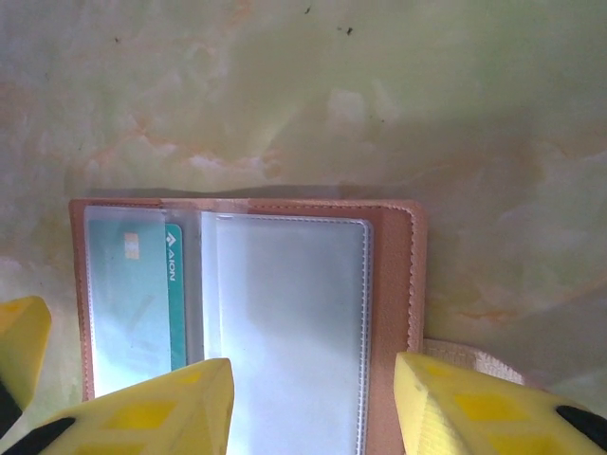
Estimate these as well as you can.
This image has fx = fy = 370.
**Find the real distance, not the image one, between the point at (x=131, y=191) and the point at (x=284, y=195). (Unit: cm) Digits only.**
7.7

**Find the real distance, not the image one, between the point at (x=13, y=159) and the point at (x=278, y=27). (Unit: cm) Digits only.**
17.2

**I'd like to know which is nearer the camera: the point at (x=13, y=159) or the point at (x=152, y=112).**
point at (x=152, y=112)

